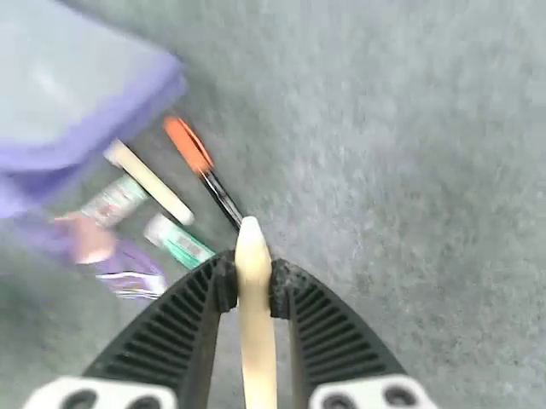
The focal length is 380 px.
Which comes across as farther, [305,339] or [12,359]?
[12,359]

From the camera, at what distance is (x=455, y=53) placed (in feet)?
1.034

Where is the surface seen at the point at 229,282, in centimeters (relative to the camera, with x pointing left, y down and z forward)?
(1.6, 2.4, 11.8)

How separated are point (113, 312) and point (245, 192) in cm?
12.8

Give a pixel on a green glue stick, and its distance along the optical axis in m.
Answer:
[181, 244], 0.285 m

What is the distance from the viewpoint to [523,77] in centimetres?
31.9

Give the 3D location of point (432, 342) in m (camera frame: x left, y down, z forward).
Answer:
(-0.115, 0.105, 0.294)

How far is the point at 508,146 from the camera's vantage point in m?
0.313

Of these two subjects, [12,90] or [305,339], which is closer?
[305,339]

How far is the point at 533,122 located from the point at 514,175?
0.160ft

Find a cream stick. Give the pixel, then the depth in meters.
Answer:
[254,333], 0.127 meters

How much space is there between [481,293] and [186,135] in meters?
0.257

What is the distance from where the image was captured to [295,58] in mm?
303

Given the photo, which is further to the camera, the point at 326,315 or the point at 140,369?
the point at 326,315

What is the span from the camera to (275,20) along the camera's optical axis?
0.996 ft

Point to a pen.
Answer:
[206,175]

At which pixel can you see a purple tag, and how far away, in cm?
(129, 276), 28.0 cm

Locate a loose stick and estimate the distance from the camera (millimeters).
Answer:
[149,182], 282 millimeters

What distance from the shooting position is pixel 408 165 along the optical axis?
306mm

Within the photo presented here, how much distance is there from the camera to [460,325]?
0.297 m

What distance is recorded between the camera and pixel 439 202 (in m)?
0.305

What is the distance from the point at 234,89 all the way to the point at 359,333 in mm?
243
